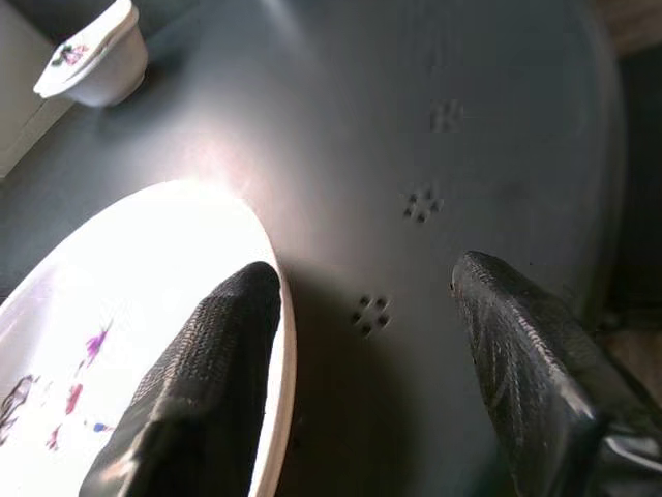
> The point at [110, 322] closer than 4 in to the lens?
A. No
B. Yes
A. No
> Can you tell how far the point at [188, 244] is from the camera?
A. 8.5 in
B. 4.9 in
A. 8.5 in
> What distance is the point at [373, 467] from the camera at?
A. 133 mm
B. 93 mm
A. 133 mm
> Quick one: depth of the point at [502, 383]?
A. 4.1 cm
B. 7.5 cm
B. 7.5 cm
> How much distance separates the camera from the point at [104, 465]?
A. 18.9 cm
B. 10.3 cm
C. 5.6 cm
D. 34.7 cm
C. 5.6 cm
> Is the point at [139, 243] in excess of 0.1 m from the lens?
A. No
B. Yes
B. Yes
